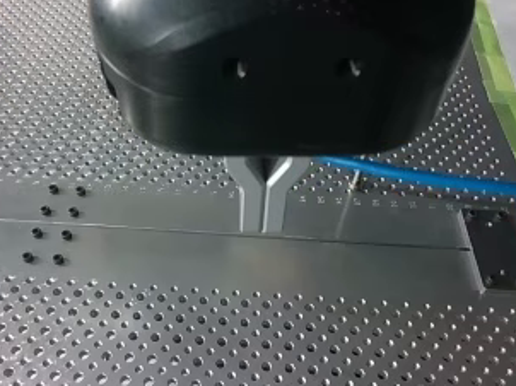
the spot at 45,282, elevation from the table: 0.0 centimetres
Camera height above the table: 44.0 centimetres
